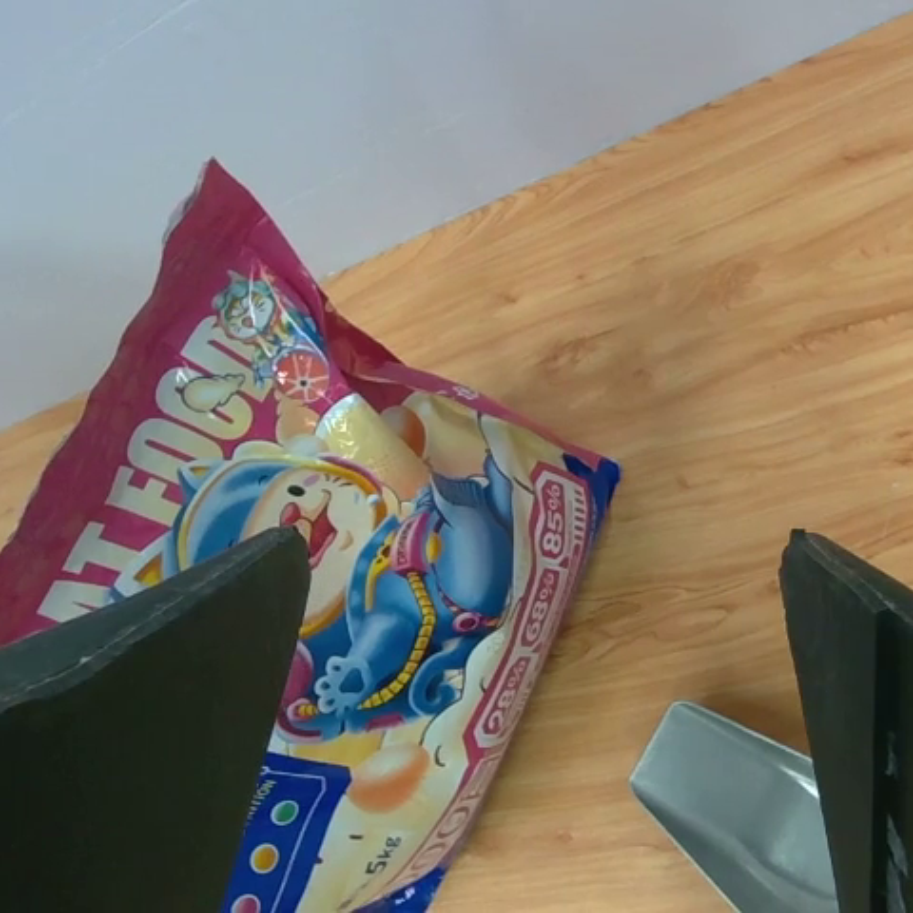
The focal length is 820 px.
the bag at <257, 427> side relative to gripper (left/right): left
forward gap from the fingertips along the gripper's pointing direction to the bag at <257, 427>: 11.8cm
